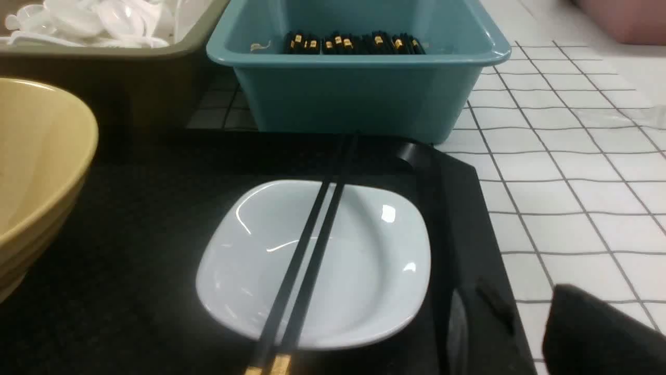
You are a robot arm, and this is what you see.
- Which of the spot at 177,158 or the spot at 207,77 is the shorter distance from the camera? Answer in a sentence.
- Between the spot at 177,158 and the spot at 207,77, the one closer to the camera is the spot at 177,158.
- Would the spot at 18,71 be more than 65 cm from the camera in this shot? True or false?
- false
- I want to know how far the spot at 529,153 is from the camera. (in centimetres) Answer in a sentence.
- The spot at 529,153 lies at roughly 41.9 cm from the camera.
